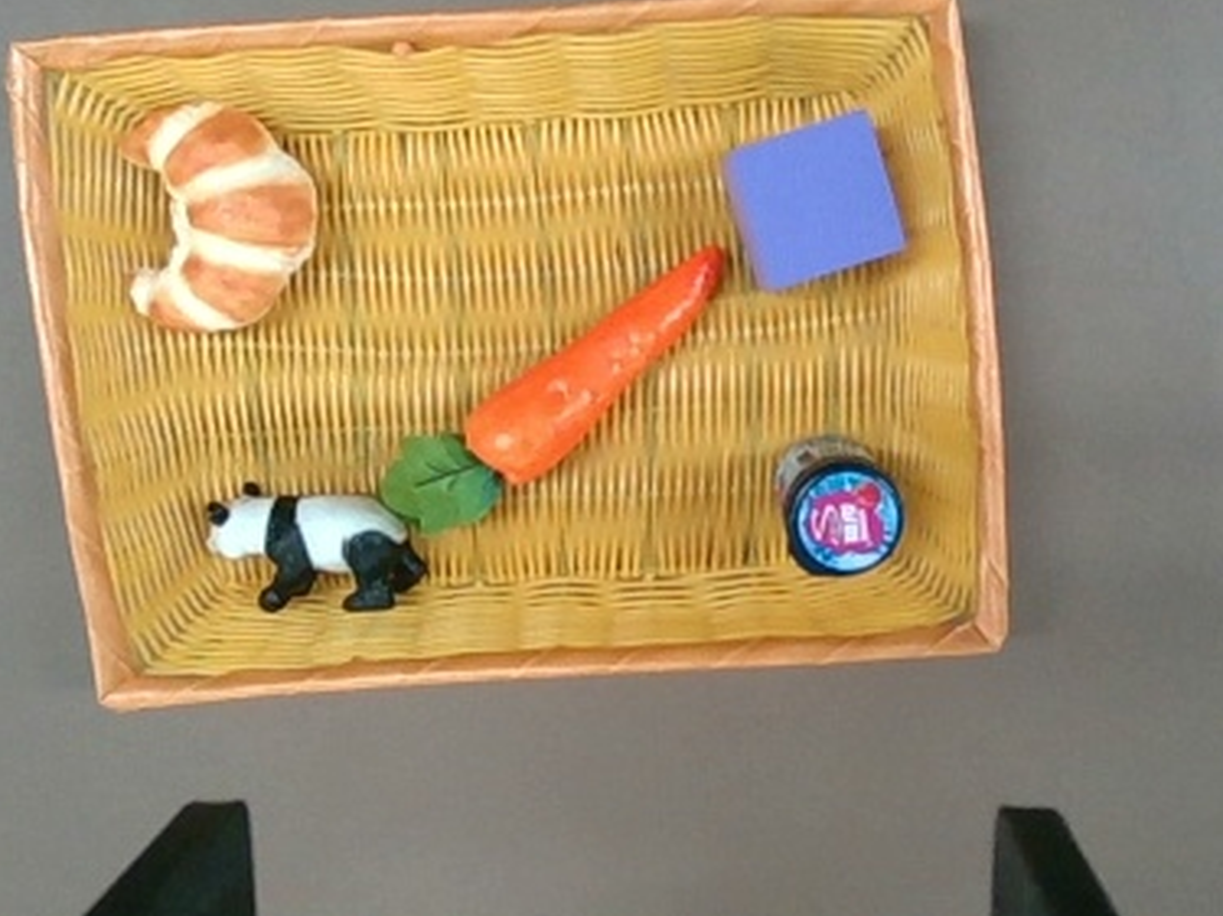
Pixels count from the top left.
how wide would u say the purple block at (810, 193) is
No need to be exact. -> approx. 6 cm
Roughly how long would you say the tray at (513, 164) is? No need to be exact. -> approx. 40 cm
Do you know how wide the tray at (513, 164) is? No need to be exact. -> approx. 28 cm
What's the z-distance of the tray at (513, 164) from the camera? No need to be exact. -> approx. 58 cm
